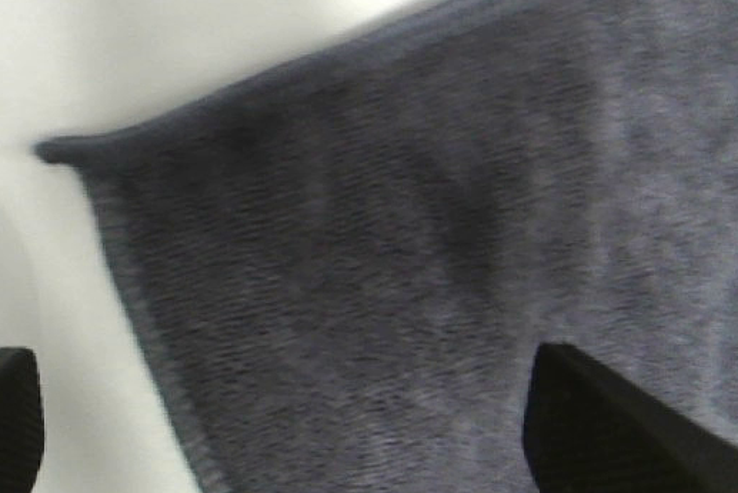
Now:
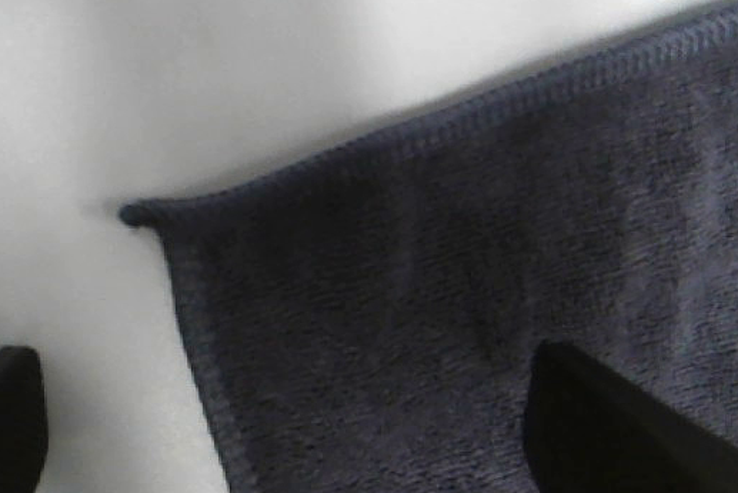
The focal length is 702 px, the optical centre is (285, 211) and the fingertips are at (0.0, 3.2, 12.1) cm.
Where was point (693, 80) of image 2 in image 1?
[588, 8]
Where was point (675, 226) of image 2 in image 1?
[580, 152]
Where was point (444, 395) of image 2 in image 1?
[368, 321]
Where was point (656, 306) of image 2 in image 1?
[567, 230]
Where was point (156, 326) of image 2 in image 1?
[84, 261]
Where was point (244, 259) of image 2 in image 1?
[163, 194]
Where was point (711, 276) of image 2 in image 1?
[620, 201]
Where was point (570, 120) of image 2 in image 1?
[469, 53]
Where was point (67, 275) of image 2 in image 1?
out of view
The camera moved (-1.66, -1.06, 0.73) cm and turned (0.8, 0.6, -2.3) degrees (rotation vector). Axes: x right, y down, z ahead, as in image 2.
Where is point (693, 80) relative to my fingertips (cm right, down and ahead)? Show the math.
Match in image 1: (588, 8)
Lens distortion: small
With the camera's turn undone = (588, 8) rotated by (-0.8, -0.6, 2.3) degrees = (586, 32)
Shift in x = 586 - 693 = -107 px
Pixels from centre = 586 - 285 = 301 px
Depth = (focal length × move right - pixels from centre × move ahead) / shift = (702 × (-1.66) - 301 × 0.73) / (-107) = (-1165.32 - 219.73) / (-107) = -1385.05 / (-107) = 12.9 cm
Right of the camera ≈ 7.3 cm
Down from the camera ≈ -2.4 cm
From the fingertips = (right, down, depth) - fingertips = (7.3, -2.4, 12.9) - (0.0, 3.2, 12.1) = (7.3, -5.6, 0.8) cm
Between the fingers? no
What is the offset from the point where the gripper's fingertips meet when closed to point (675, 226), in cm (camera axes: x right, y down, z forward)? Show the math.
Match in image 1: (580, 152)
Lens distortion: small
With the camera's turn undone = (580, 152) rotated by (-0.8, -0.6, 2.3) degrees = (573, 174)
Shift in x = 573 - 675 = -102 px
Pixels from centre = 573 - 285 = 288 px
Depth = (focal length × move right - pixels from centre × move ahead) / shift = (702 × (-1.66) - 288 × 0.73) / (-102) = (-1165.32 - 210.24) / (-102) = -1375.56 / (-102) = 13.5 cm
Right of the camera = (x - centre x) × depth / focal length = (675 - 285) × 13.5 / 702 = 7.5 cm
Down from the camera = (y - centre y) × depth / focal length = (226 - 211) × 13.5 / 702 = 0.3 cm
From the fingertips = (right, down, depth) - fingertips = (7.5, 0.3, 13.5) - (0.0, 3.2, 12.1) = (7.5, -2.9, 1.4) cm
Between the fingers? no
